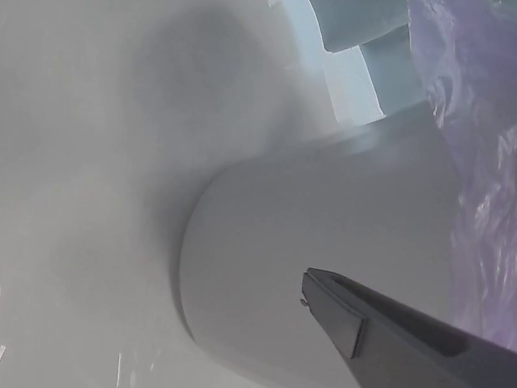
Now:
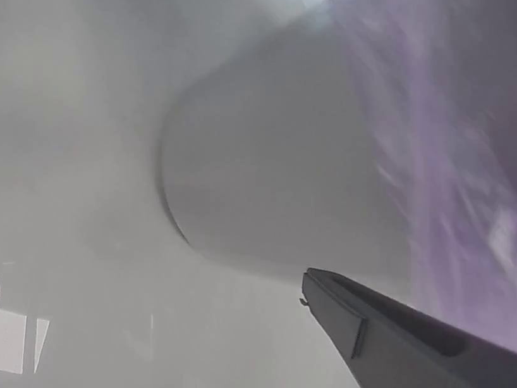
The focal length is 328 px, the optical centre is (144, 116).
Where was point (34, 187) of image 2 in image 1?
[39, 266]
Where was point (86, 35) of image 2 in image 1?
[114, 101]
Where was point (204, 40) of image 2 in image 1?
[231, 118]
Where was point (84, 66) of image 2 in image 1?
[108, 136]
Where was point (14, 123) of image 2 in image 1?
[26, 193]
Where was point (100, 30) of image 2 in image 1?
[129, 97]
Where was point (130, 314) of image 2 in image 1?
out of view
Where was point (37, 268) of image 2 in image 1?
[31, 353]
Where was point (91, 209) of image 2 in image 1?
[96, 294]
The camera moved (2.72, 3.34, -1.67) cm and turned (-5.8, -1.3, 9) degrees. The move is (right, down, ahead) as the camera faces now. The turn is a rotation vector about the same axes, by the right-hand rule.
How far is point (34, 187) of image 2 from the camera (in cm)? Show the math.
Same point in image 1: (39, 266)
Lens distortion: too large to triangulate
Depth by eye ≈ 21.0 cm
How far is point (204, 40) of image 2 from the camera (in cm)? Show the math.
Same point in image 1: (231, 118)
Lens distortion: small
Without the rotation = (231, 118) rotated by (5.8, 1.3, -9) degrees = (236, 70)
Parallax in x = 236 - 204 = 32 px
Pixels from centre = 236 - 144 = 92 px
Depth = (focal length * move right - pixels from centre * move ahead) / parallax = (328 * 2.72 - 92 * (-1.67)) / 32 = (892.16 - (-153.64)) / 32 = 1045.8 / 32 = 32.7 cm
